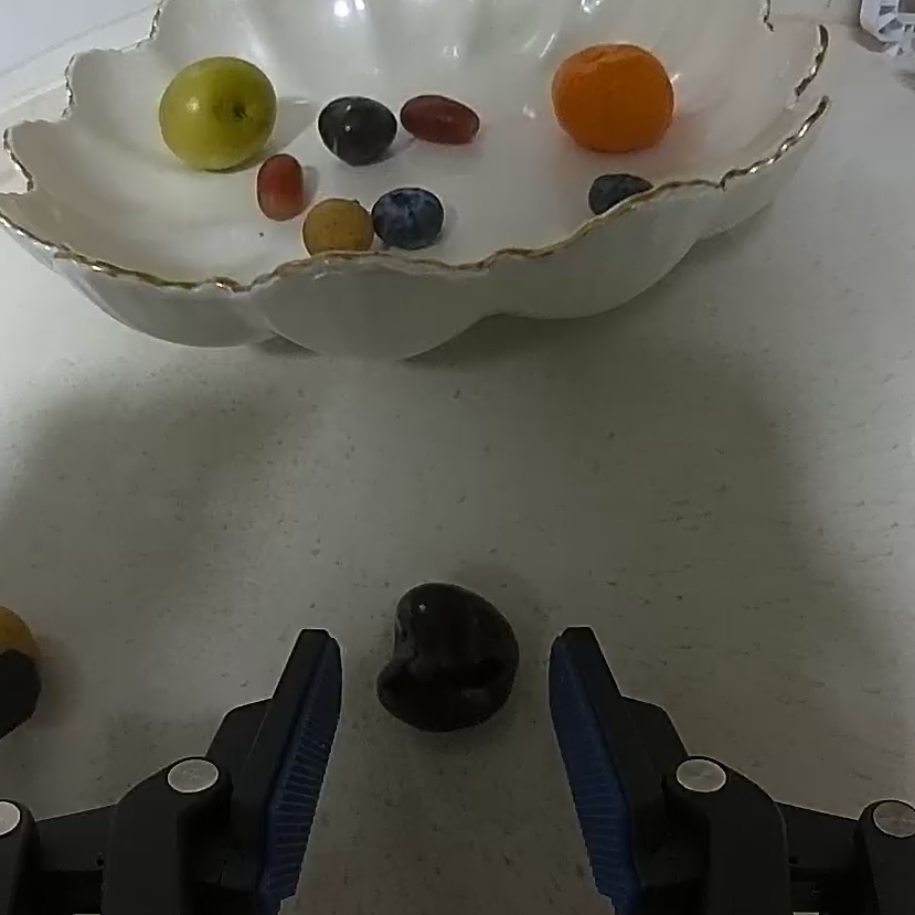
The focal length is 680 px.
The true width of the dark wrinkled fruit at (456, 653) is 2.4 cm.
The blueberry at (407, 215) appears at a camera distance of 19.8 cm.
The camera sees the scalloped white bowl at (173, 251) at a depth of 21.7 cm.
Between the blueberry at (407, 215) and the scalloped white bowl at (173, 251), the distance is 8.6 cm.
